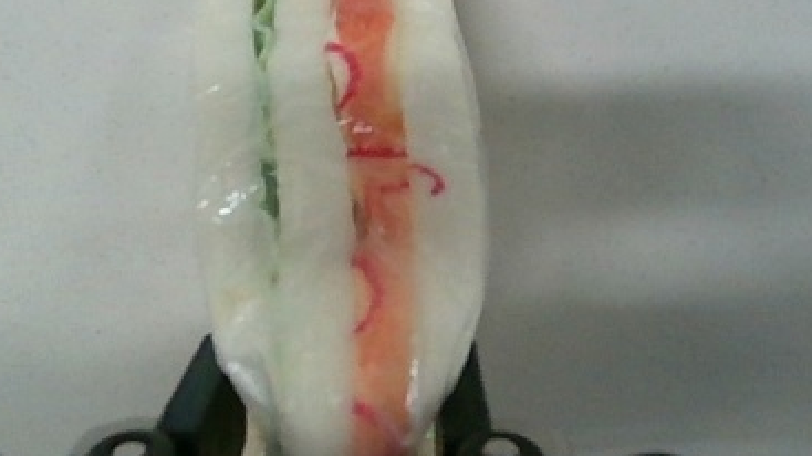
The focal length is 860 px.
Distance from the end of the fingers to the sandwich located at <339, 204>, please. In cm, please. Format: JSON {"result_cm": 4.2}
